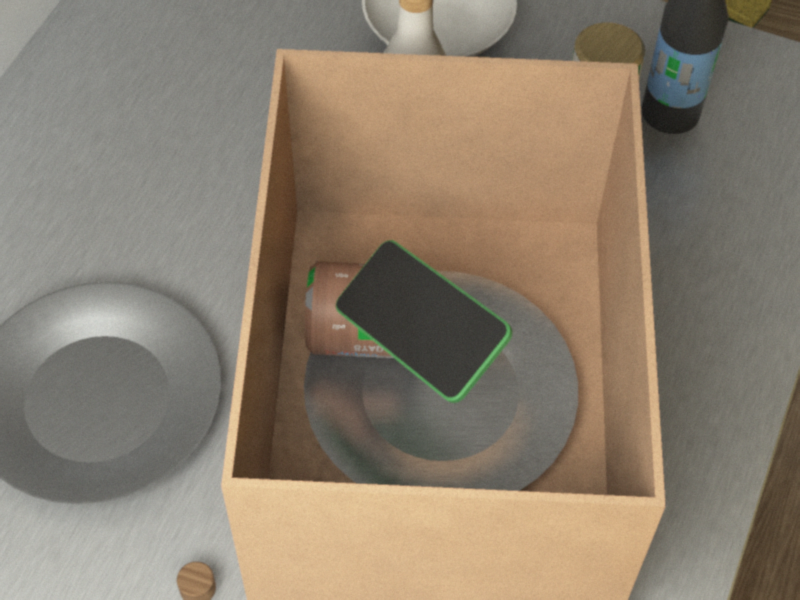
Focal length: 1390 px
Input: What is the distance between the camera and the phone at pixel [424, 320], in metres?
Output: Maybe 1.11 metres.
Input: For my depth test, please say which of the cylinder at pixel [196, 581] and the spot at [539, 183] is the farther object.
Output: the spot at [539, 183]
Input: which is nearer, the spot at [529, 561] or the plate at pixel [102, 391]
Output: The spot at [529, 561], it seems.
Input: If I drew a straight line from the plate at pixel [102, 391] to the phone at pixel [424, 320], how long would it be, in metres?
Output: Around 0.31 metres, point to point.
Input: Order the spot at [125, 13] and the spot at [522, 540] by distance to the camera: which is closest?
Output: The spot at [522, 540].
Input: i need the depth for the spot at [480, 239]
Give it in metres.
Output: Roughly 1.32 metres from the viewpoint.
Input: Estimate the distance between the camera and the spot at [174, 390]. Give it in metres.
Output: It's about 1.23 metres away.
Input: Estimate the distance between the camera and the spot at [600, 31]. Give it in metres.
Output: 1.31 metres from the camera.
